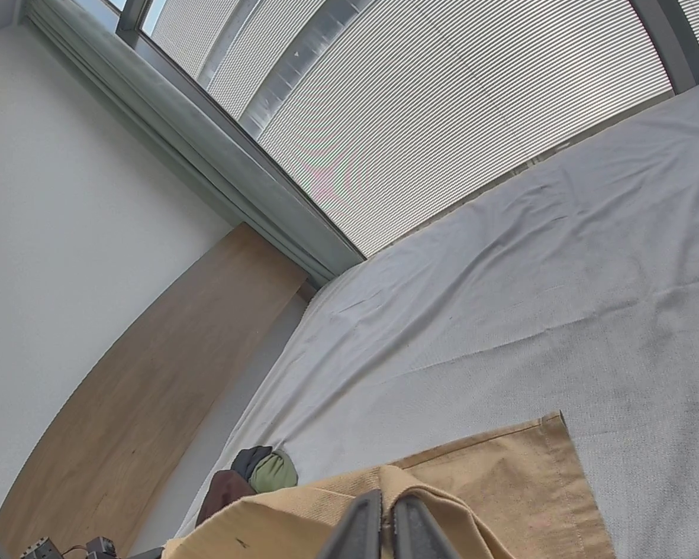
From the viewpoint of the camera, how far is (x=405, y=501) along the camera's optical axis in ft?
0.24

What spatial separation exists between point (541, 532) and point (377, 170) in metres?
1.14

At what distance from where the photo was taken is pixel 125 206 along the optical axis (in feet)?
3.69

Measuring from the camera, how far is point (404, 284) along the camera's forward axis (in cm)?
78.5

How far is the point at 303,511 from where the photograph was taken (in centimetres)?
8.5

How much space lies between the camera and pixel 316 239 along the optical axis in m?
1.30

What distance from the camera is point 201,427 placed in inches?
35.56

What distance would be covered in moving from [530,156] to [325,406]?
0.96 meters

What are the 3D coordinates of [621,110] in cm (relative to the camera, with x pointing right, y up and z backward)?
(78.5, 55.3, -66.6)

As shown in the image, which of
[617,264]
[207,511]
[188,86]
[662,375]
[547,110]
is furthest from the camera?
[188,86]

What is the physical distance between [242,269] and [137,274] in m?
0.41

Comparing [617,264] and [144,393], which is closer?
[617,264]

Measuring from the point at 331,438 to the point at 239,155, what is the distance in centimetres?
109.7

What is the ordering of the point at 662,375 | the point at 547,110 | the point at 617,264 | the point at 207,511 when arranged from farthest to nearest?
the point at 547,110
the point at 207,511
the point at 617,264
the point at 662,375

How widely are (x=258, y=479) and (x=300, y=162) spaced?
44.46 inches

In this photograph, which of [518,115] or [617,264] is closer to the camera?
[617,264]

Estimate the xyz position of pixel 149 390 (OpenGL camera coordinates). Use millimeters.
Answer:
(-649, -325, -855)

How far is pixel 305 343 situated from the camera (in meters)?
1.02

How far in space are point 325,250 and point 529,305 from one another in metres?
1.00

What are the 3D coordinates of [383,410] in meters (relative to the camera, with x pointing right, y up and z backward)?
(0.052, -0.208, -0.457)

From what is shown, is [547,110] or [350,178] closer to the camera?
[547,110]

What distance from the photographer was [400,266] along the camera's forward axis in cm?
91.0

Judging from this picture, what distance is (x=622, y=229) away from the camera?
13.85 inches
